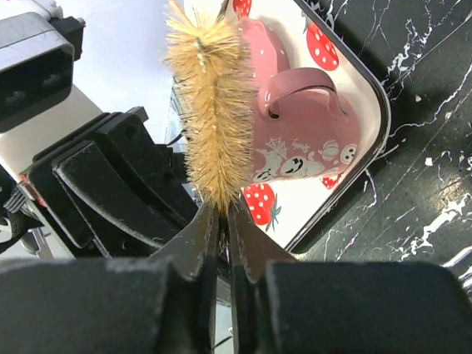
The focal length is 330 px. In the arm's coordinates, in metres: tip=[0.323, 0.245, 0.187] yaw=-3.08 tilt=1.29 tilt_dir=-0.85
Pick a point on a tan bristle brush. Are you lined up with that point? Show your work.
Tan bristle brush: pixel (208, 56)
Spot straight below the gripper: (456, 182)
Offset right in the picture ~ 0.037 m, ignoring height (the point only appears left of the landing spot because of the viewpoint)
Offset up in the picture ~ 0.053 m
Picture right, in the arm's axes = (cos(yaw), sin(yaw)) = (cos(-3.08), sin(-3.08)) = (-0.998, -0.062)
Picture up, in the arm's axes = (-sin(yaw), cos(yaw)) = (0.062, -0.998)
Move = offset right * picture right + offset up * picture up = 0.037 * (-0.998, -0.062) + 0.053 * (0.062, -0.998) = (-0.034, -0.055) m
Goal = tip + move = (0.323, 0.245) + (-0.034, -0.055) = (0.289, 0.190) m
Distance to move = sqrt((-0.034)**2 + (-0.055)**2) = 0.065 m
Lined up (within 0.02 m)? 0.065 >= 0.02, so no
